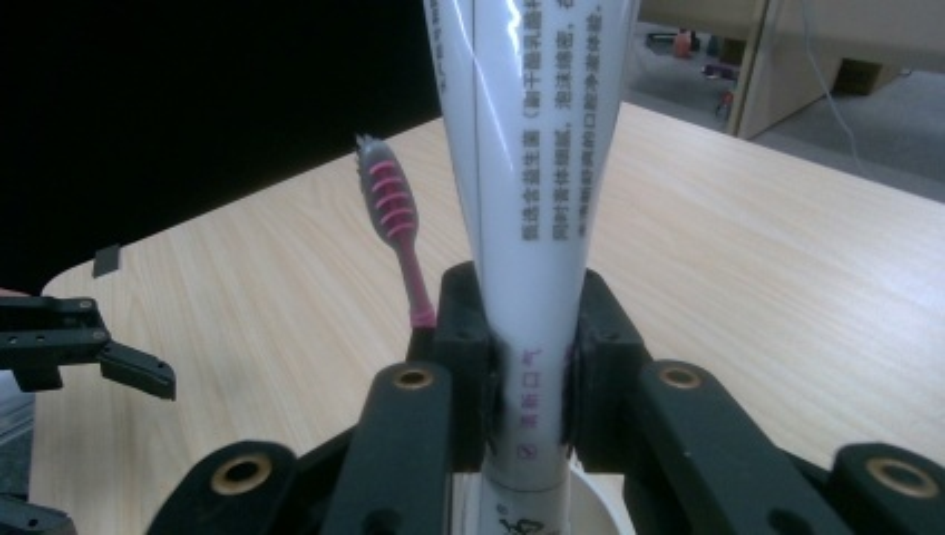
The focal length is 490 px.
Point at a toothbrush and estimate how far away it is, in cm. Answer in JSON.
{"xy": [384, 188], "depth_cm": 12.7}
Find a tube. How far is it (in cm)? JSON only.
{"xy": [533, 152], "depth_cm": 6.6}
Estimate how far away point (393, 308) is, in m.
0.347
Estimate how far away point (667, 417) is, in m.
0.063
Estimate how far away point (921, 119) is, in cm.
169.9
